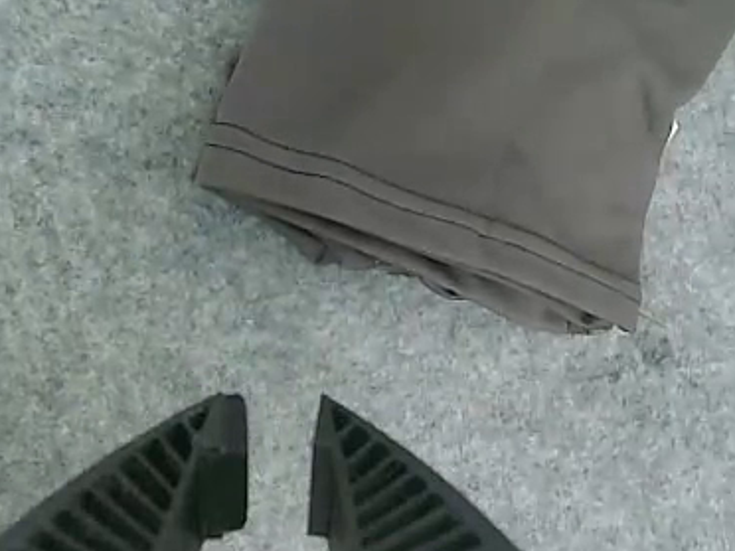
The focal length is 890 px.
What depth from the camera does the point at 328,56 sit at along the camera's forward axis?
10.69 inches

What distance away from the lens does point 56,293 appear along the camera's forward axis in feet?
0.86

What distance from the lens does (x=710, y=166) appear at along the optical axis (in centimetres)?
33.4

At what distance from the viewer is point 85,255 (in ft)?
0.87

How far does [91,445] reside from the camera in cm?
26.6

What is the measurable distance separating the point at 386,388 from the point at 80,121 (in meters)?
0.13

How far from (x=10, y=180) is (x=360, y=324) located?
4.64 inches

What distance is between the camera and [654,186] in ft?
1.07

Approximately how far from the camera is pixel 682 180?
0.33m

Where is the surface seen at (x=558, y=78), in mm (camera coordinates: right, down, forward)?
(62, -65, 297)

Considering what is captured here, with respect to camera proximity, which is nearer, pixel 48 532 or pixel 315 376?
pixel 48 532

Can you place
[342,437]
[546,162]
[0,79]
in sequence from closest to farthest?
[342,437], [0,79], [546,162]

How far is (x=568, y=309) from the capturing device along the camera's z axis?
0.955 feet

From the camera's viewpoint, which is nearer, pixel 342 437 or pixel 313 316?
pixel 342 437

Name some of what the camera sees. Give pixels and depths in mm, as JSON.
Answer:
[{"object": "dark folded shirt", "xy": [489, 42], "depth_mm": 290}]

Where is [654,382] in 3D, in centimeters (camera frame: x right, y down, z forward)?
(10.3, 3.8, 32.9)

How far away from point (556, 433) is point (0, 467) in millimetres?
184

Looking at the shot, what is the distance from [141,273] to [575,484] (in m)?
0.17
